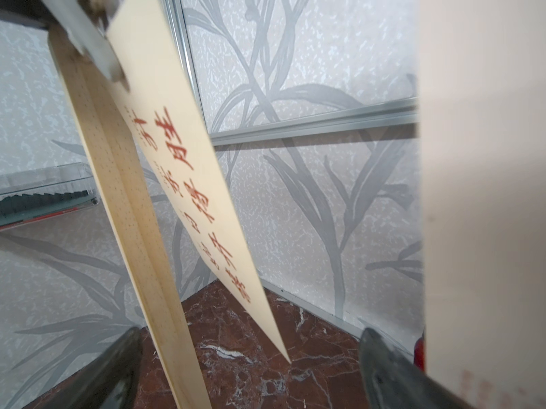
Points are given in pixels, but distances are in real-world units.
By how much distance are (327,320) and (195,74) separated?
66.8cm

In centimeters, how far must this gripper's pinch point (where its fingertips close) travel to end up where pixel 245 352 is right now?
43.2

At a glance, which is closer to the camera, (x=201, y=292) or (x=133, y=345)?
(x=133, y=345)

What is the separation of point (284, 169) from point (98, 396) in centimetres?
47.7

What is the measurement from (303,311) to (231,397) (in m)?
0.225

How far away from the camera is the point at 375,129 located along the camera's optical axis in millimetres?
375

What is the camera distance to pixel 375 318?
0.479 meters

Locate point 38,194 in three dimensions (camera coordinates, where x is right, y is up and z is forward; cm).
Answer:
(-44.5, 1.7, 38.8)

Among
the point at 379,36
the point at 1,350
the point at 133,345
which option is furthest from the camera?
the point at 1,350

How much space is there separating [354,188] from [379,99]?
137 mm

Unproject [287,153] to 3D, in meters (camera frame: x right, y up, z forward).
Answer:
(0.028, 0.100, 0.497)

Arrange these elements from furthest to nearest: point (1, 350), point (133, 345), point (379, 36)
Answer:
point (1, 350) → point (379, 36) → point (133, 345)

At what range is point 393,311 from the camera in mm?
450

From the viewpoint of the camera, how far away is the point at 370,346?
8.9cm

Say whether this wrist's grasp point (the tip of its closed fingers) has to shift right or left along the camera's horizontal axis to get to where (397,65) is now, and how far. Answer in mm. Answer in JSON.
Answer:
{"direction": "right", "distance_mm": 176}

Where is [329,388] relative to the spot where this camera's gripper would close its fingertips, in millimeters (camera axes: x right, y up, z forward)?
(100, -230, 292)

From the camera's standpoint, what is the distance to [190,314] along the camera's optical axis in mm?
572

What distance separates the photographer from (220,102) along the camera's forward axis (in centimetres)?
58.4

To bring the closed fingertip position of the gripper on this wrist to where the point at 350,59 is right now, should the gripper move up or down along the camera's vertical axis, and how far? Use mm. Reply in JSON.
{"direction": "up", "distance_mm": 258}

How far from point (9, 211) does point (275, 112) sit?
52.4 centimetres

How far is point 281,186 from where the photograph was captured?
0.537 m

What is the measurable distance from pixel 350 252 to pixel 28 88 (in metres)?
0.696

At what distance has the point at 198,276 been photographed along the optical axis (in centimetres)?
71.8

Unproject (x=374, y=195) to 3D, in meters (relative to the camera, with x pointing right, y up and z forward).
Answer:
(0.168, 0.014, 0.407)

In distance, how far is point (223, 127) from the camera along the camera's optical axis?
0.607m

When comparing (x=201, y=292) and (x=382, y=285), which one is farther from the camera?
(x=201, y=292)
